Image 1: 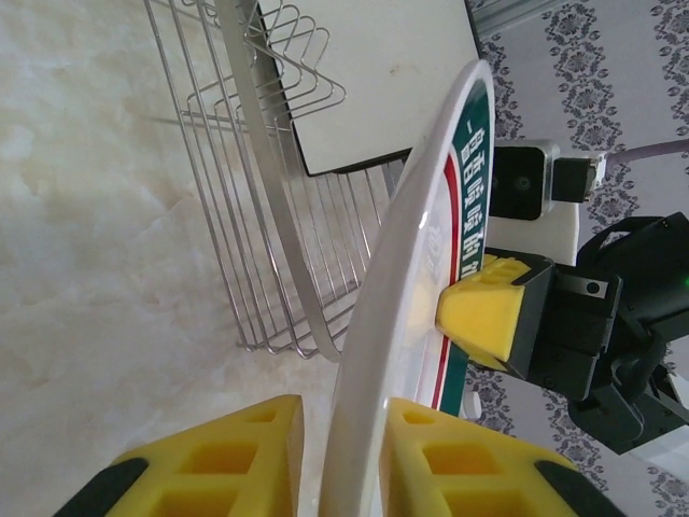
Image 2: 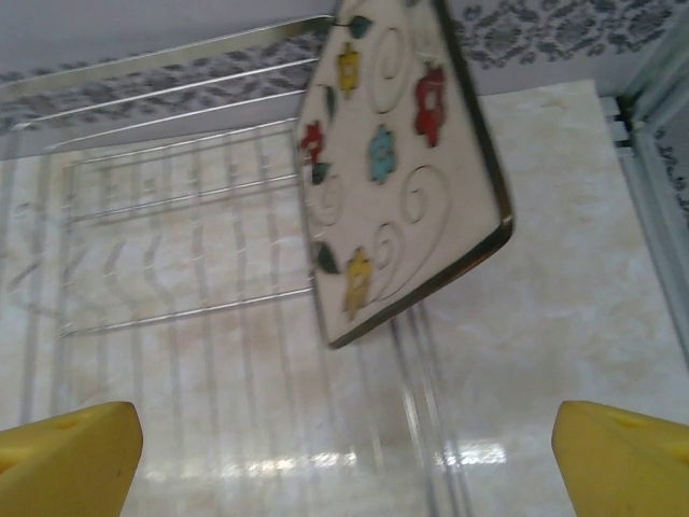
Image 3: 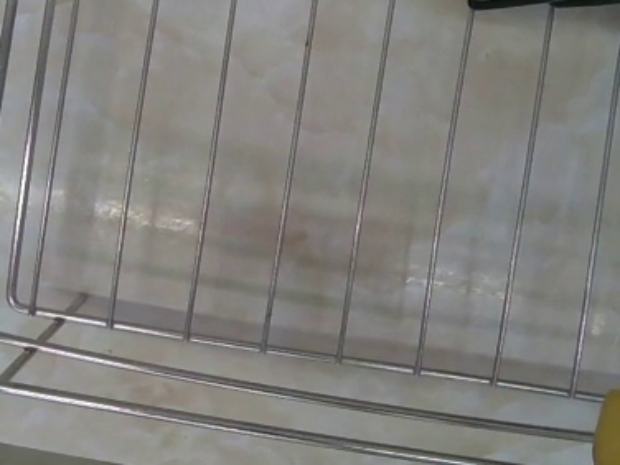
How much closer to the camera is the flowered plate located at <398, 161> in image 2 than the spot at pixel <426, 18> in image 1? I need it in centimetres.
21.7 cm.

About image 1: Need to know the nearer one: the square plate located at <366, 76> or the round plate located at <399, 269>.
The round plate.

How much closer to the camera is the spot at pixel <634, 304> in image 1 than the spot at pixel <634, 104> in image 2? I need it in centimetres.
15.6 cm.

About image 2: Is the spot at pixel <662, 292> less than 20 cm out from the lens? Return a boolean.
False

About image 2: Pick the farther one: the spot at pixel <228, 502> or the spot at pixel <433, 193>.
The spot at pixel <228, 502>.

